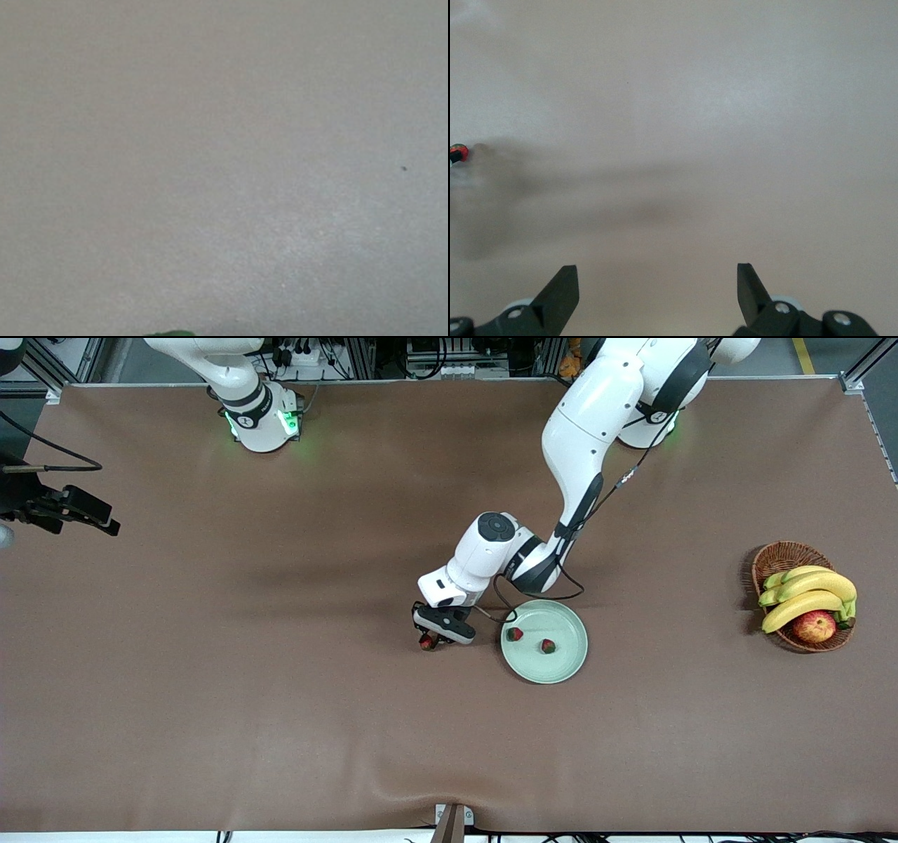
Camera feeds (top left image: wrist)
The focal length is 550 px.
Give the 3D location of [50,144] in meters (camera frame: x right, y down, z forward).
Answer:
(-0.066, -0.009, 0.209)

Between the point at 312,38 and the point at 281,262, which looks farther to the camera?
the point at 312,38

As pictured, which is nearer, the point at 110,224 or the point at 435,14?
the point at 110,224

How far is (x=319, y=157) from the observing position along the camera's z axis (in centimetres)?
24.0

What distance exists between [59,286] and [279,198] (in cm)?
9.3

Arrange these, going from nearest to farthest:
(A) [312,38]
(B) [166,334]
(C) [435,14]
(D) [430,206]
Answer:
(B) [166,334] < (D) [430,206] < (A) [312,38] < (C) [435,14]

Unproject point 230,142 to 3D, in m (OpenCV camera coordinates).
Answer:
(0.002, -0.010, 0.230)

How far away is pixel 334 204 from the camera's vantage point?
233 millimetres

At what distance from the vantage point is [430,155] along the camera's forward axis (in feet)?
0.842

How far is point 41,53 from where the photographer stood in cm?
22.4

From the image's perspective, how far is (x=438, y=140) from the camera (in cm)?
26.2

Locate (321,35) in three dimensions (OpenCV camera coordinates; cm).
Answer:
(4.6, -6.3, 26.8)

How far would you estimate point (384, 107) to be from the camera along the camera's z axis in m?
0.261

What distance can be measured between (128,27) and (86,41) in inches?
0.79

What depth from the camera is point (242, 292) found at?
8.10 inches

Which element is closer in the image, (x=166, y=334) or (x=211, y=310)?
(x=166, y=334)

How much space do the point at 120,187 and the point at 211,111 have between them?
0.052 metres

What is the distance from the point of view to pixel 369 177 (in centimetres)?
24.3

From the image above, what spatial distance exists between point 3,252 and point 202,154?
0.085 meters

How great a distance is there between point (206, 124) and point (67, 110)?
0.185 feet

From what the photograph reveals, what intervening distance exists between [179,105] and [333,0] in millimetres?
104

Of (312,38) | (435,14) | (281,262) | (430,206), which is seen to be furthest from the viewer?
(435,14)

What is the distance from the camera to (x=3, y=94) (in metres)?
0.212
